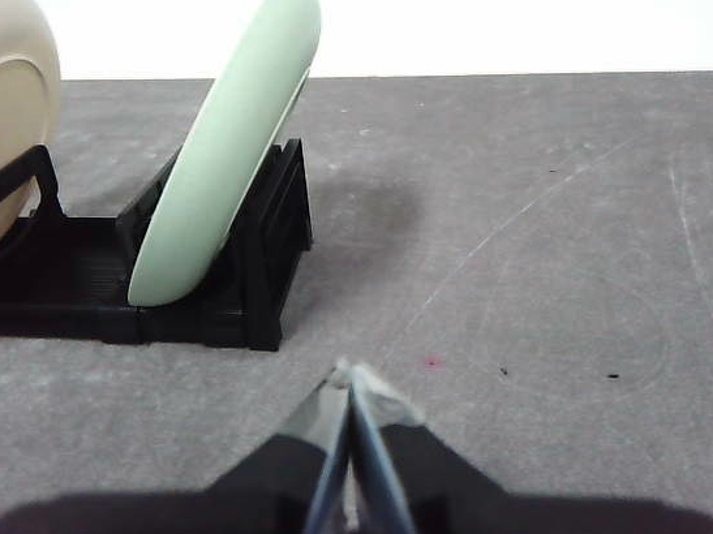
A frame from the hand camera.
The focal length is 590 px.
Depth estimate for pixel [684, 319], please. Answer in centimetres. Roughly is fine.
33 centimetres
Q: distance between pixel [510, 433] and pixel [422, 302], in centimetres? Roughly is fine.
10 centimetres
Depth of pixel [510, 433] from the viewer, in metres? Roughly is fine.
0.27 metres
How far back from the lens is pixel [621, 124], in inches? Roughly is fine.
22 inches
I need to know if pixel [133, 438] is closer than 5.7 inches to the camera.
nope
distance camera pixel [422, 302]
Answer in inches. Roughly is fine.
14 inches
